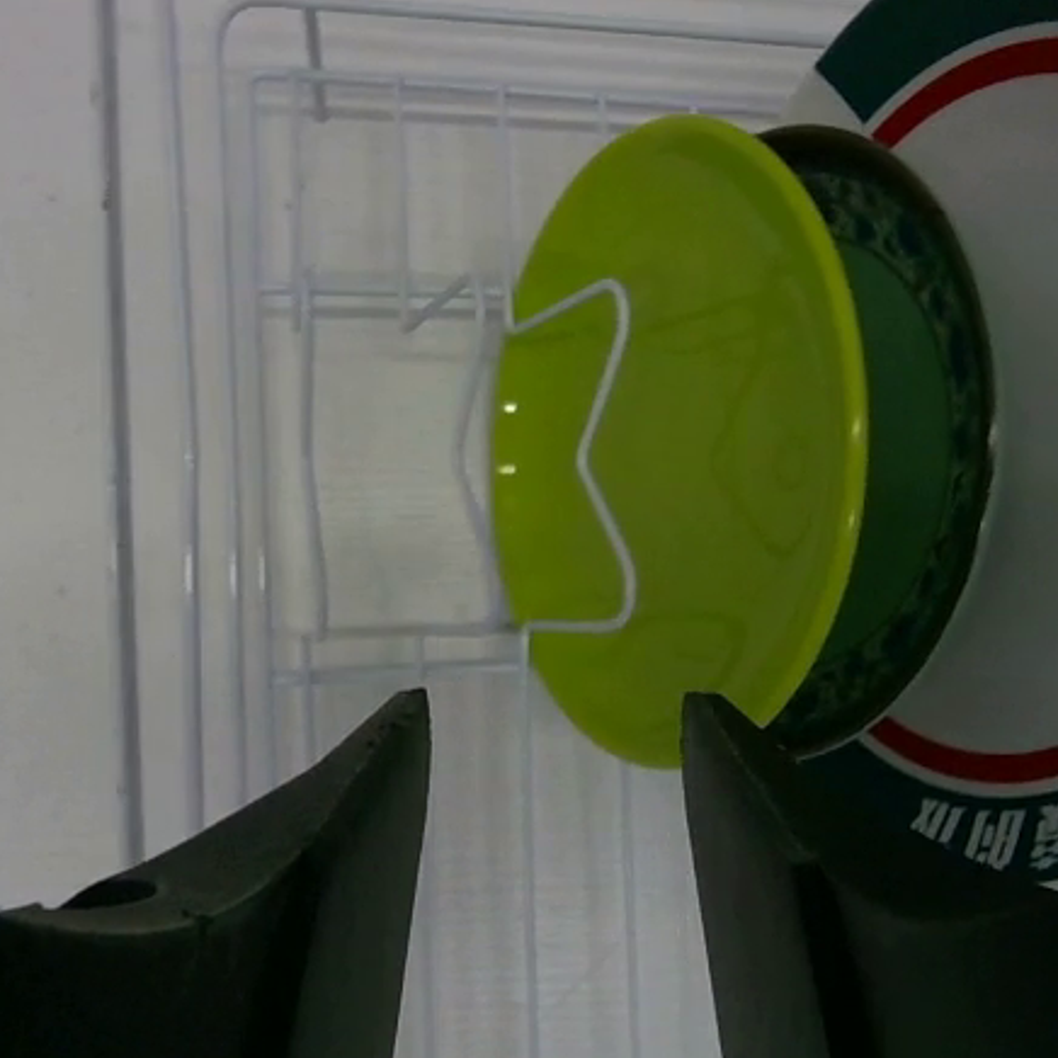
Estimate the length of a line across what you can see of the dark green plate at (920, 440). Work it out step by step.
Actual span: about 11.5 cm
Edge pixels: (877, 145), (883, 708)
Span in pixels = sqrt((883 - 877)^2 + (708 - 145)^2) = 563 px
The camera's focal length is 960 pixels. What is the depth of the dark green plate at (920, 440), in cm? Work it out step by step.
Depth = focal length * actual span / span in pixels = 960 * 11.5 / 563 = 19.6 cm
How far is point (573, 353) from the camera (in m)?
0.246
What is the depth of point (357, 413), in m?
0.291
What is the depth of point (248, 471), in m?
0.285
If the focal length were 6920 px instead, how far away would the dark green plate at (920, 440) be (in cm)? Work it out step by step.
Depth = focal length * actual span / span in pixels = 6920 * 11.5 / 563 = 141.3 cm
